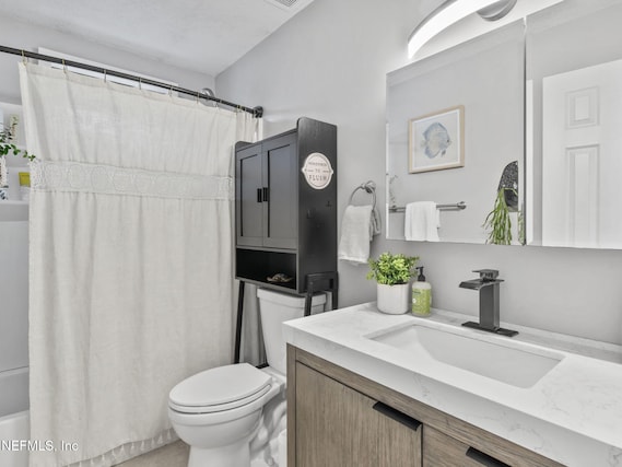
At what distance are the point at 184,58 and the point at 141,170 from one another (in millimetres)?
1147

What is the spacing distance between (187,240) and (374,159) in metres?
1.19

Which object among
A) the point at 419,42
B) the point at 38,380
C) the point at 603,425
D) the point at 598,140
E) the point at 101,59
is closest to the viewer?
the point at 603,425

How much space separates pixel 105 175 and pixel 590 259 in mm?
2084

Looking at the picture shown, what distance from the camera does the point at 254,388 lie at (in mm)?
1632

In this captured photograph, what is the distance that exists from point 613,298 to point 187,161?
79.4 inches

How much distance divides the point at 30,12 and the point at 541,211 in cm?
280

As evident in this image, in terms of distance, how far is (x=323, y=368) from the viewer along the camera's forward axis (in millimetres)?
1070

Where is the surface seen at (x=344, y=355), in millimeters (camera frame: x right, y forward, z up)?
(97, 995, -349)

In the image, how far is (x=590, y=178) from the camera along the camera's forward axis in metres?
1.00

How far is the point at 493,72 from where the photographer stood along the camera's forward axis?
1.20 metres

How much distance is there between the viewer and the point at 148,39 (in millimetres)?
2303

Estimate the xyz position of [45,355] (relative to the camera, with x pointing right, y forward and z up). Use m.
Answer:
(-1.27, 1.65, -0.58)

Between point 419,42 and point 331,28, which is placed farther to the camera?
point 331,28

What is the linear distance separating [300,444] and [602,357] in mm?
911

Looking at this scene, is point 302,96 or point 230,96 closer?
point 302,96

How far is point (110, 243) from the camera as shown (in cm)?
182

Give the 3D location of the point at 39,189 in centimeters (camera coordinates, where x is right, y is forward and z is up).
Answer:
(-128, 164, 21)

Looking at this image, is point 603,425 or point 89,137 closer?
point 603,425

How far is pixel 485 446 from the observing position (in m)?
0.70

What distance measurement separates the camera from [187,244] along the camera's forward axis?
2068 millimetres

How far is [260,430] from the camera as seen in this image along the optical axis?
178cm

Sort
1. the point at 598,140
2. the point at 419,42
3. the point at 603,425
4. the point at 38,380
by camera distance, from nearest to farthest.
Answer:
the point at 603,425
the point at 598,140
the point at 419,42
the point at 38,380
